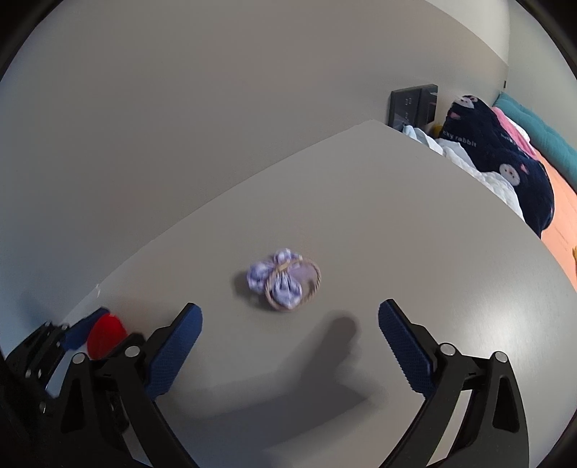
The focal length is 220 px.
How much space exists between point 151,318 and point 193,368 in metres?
0.055

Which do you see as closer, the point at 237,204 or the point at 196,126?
the point at 196,126

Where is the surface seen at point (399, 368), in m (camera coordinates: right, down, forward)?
(0.066, 0.075, 0.104)

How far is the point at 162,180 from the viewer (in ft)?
0.515

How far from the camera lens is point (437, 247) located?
14.3 centimetres

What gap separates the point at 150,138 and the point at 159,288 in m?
0.118

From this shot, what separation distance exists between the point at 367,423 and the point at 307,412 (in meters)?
0.036

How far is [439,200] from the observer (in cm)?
16.7

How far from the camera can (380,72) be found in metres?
0.204

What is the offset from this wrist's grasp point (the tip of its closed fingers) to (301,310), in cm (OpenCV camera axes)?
(0.7, 0.6, 0.6)

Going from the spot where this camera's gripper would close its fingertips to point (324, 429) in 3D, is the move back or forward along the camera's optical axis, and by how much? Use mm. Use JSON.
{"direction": "back", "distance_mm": 38}

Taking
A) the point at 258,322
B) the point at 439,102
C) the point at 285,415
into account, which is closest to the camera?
the point at 285,415

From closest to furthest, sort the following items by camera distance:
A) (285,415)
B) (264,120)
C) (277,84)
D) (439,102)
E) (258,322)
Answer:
(285,415), (258,322), (277,84), (264,120), (439,102)

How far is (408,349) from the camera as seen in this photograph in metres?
0.076

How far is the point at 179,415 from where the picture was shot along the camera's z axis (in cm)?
10.0

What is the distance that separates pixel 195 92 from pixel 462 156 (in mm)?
401

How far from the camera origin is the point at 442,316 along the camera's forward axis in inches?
4.54

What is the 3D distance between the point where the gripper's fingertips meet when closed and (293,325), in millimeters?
14

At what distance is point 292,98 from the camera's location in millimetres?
176

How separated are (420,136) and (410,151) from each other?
5.79 inches

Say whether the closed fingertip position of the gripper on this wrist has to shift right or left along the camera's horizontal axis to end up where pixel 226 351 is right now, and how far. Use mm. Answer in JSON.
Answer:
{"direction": "left", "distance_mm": 40}

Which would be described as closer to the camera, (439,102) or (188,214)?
(188,214)

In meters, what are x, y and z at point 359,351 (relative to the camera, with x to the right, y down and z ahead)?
(0.042, 0.064, 0.115)

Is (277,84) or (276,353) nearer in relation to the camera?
(276,353)

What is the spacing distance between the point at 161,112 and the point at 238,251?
0.123 m

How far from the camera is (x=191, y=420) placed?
3.86 inches

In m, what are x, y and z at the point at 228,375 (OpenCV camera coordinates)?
(-0.037, 0.082, 0.116)
